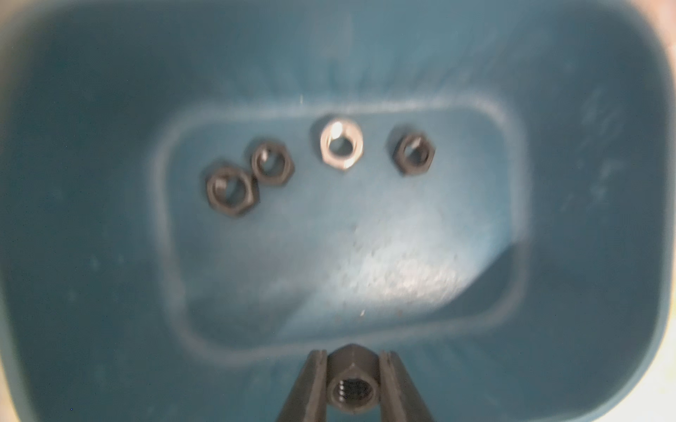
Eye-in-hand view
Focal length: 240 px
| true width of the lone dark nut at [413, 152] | 2.2 centimeters |
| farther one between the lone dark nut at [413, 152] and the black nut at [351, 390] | the lone dark nut |
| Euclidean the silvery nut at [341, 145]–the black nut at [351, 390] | 11.0 centimeters |
